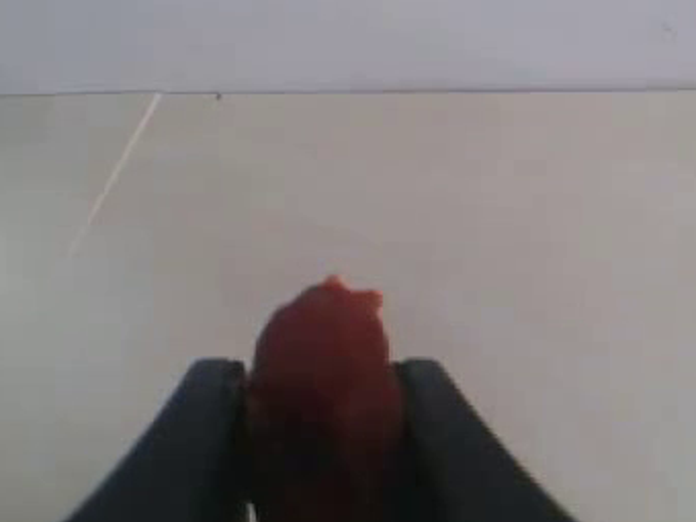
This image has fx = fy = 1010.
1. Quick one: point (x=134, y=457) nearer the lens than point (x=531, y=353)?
Yes
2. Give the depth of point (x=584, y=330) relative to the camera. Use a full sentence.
The estimated depth of point (x=584, y=330) from the camera is 421mm.
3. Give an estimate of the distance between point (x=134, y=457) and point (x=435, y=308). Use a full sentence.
In the real scene, point (x=134, y=457) and point (x=435, y=308) are separated by 405mm, point to point.
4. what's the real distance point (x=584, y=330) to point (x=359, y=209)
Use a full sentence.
The segment joining point (x=584, y=330) and point (x=359, y=209) has a length of 192mm.
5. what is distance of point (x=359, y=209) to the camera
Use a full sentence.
Seen from the camera, point (x=359, y=209) lies at a depth of 580mm.
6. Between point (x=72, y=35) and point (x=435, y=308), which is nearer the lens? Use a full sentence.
Comparing point (x=435, y=308) with point (x=72, y=35), the nearer to the camera is point (x=435, y=308).
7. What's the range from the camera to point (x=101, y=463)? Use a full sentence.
The estimated depth of point (x=101, y=463) from the camera is 668mm.
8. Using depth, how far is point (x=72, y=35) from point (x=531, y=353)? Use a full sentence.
Point (x=531, y=353) lies at a distance from point (x=72, y=35) of about 582mm.
